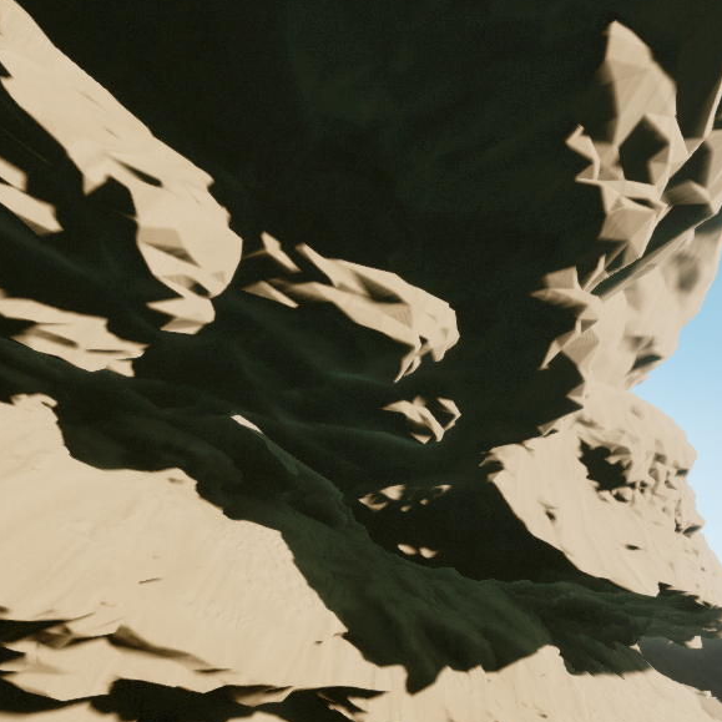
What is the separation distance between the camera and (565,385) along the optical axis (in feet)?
54.5

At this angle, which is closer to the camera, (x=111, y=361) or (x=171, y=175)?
(x=171, y=175)

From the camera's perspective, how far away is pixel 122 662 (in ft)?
31.1

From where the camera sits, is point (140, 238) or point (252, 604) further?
point (252, 604)

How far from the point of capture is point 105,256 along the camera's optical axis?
416 inches

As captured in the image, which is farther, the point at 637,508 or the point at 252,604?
the point at 637,508

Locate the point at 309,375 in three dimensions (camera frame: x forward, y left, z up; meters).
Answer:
(15.17, 1.90, -0.59)

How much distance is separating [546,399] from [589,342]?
293 centimetres

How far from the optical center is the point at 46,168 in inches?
361

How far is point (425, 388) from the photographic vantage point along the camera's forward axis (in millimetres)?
15555

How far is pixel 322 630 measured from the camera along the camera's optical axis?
12.4 metres

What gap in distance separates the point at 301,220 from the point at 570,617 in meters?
29.1

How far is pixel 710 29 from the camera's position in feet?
42.3

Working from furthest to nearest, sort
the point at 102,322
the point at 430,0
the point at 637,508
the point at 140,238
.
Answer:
the point at 637,508 > the point at 430,0 > the point at 102,322 > the point at 140,238

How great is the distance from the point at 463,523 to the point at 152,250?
44.0ft

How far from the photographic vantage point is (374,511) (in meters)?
16.3

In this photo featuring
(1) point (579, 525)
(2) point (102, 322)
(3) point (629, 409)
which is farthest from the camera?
(3) point (629, 409)

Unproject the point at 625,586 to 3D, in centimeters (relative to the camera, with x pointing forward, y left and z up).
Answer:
(1258, -868, -741)

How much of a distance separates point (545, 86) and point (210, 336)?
13.6 meters

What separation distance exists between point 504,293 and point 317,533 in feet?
44.8

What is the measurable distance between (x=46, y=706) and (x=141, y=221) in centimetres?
1117

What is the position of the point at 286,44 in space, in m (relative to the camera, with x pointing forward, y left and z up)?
(13.82, 2.49, 10.65)

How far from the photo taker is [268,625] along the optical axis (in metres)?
11.5
